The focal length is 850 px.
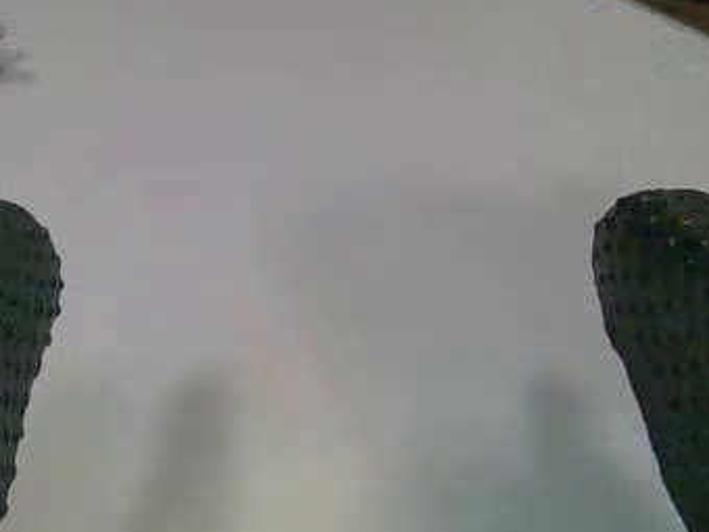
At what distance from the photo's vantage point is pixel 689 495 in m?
0.088

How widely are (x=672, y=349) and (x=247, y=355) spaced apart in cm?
11.1

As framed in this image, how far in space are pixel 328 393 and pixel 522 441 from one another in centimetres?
4.0

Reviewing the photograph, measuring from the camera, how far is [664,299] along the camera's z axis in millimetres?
92

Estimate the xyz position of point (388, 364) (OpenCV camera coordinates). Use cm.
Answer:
(0.7, 2.1, 19.1)

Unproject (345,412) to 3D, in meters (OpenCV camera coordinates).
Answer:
(-0.002, 0.030, 0.178)

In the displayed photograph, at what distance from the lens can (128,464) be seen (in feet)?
0.523

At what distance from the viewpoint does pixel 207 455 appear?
0.164 m

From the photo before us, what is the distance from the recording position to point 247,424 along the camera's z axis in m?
0.172

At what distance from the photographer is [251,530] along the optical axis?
0.505ft

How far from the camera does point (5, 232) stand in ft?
0.278

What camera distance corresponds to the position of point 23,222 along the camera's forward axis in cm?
8.9

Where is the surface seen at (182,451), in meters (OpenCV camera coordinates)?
(-0.033, 0.036, 0.164)

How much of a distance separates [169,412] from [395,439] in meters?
0.046

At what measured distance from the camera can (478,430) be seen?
0.180 m

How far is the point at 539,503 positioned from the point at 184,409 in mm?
70

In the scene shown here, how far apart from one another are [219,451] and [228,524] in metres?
0.016
